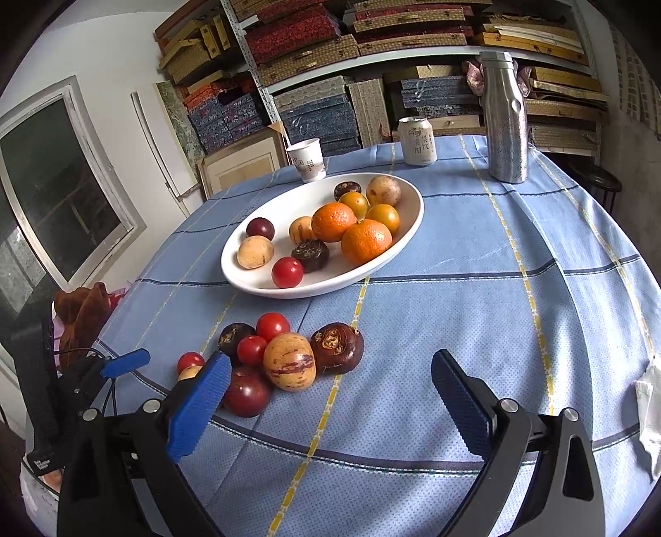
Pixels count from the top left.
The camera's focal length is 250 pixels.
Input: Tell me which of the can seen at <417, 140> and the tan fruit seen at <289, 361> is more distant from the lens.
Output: Farther: the can
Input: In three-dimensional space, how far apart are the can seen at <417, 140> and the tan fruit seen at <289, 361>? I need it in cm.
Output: Roughly 41.4 centimeters.
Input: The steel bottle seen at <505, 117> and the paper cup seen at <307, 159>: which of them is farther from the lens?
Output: The paper cup lies farther out.
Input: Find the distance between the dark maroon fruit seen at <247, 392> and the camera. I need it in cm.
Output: Close to 15.8 centimeters.
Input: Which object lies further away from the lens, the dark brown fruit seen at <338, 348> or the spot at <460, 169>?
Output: I think the spot at <460, 169>.
